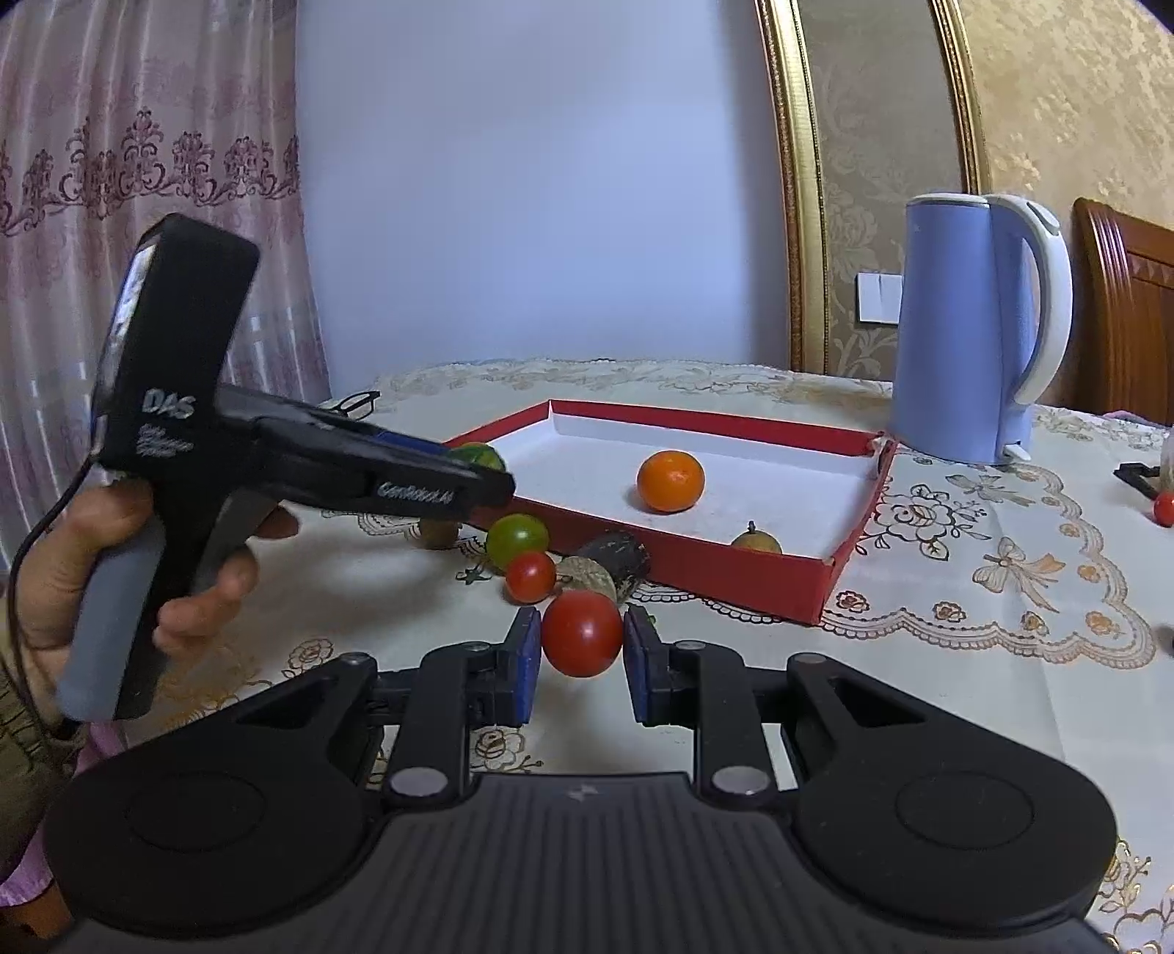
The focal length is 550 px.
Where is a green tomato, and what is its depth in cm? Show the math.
Position in the image: (515, 534)
Edges: (486, 552), (543, 524)
Apparent span = sqrt((543 - 486)^2 + (552 - 524)^2) = 64 px
True span ≈ 3.6 cm
Distance = focal length * true span / apparent span = 550 * 3.6 / 64 = 30.9 cm
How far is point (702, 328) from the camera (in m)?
1.075
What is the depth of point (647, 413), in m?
0.473
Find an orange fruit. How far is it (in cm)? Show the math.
Position in the image: (670, 481)
Edges: (637, 481), (704, 481)
Apparent span = 704 - 637 = 67 px
True span ≈ 4.3 cm
Distance = focal length * true span / apparent span = 550 * 4.3 / 67 = 35.3 cm
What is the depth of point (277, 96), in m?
1.071
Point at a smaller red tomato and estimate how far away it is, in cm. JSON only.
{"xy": [532, 577], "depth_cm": 27.1}
